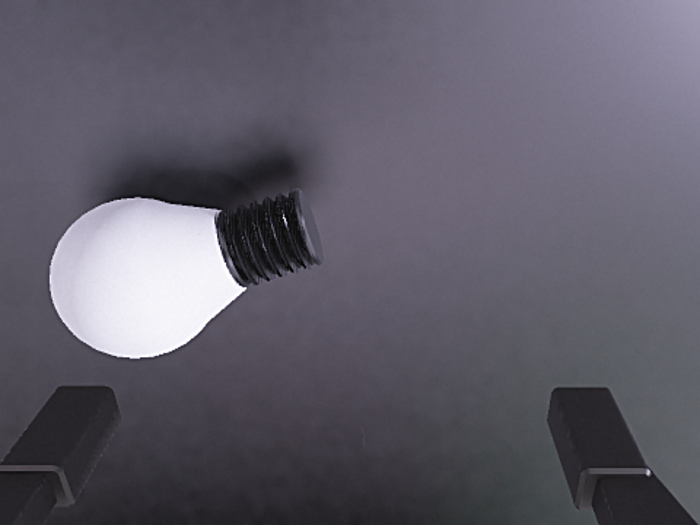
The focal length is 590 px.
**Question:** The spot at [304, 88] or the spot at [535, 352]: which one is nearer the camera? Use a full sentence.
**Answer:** When the spot at [304, 88] and the spot at [535, 352] are compared by distance to the camera, the closer is the spot at [304, 88].

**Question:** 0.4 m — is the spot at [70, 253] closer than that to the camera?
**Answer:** yes

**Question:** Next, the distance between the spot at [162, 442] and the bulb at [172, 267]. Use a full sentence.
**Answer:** Measured point to point, the spot at [162, 442] and the bulb at [172, 267] are 0.131 m apart.

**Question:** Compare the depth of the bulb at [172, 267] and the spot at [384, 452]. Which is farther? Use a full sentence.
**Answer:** Seen from the camera, of the bulb at [172, 267] and the spot at [384, 452] the further one is the spot at [384, 452].

